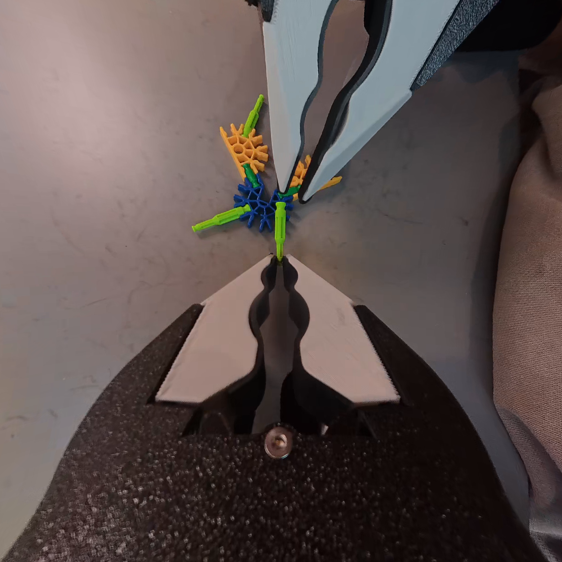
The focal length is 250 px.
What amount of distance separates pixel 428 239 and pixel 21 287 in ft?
0.825

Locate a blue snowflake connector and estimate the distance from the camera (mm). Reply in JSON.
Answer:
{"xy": [259, 209], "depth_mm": 159}

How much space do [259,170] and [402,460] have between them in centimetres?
16.6

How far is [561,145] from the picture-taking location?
16.6 cm

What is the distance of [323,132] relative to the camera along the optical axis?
0.124 m

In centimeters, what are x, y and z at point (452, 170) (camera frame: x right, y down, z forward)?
(13.3, -8.5, 19.2)

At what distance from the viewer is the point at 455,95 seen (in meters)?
0.205

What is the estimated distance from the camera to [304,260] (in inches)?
6.40

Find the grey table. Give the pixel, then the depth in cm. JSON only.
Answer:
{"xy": [98, 212], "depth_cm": 14.9}

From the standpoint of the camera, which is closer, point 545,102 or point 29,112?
point 29,112

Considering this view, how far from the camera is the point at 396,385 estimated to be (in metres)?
0.067

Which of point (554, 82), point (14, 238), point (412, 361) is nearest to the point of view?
point (412, 361)

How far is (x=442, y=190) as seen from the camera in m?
0.187

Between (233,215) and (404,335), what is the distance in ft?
0.439

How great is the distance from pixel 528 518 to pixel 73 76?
399 millimetres

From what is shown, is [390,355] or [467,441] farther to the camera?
[390,355]

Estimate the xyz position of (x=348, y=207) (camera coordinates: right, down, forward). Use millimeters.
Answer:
(48, -51, 174)

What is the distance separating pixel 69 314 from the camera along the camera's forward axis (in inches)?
5.41

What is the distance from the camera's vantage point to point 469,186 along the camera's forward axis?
0.191m
